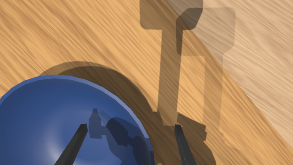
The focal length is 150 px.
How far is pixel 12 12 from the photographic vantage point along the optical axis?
0.152 meters

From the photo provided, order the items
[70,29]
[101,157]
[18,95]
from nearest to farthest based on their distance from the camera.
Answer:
[18,95] → [70,29] → [101,157]

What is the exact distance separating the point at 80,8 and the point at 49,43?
1.93 inches

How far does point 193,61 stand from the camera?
0.472 ft

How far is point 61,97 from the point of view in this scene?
0.152m

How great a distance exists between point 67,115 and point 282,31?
0.744 ft

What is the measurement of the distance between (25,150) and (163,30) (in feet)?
0.624

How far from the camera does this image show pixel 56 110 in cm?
16.2

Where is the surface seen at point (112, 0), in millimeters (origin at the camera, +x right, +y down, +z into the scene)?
(-33, -77, 140)

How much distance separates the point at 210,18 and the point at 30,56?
187mm

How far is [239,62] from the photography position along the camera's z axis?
0.462ft

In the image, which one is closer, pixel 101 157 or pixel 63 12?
pixel 63 12

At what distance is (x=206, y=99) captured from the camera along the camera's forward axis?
0.492ft

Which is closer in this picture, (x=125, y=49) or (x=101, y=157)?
(x=125, y=49)

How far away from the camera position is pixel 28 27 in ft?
0.504

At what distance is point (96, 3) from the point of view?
0.466ft

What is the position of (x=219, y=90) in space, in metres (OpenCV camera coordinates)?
(0.072, 0.008, 0.147)
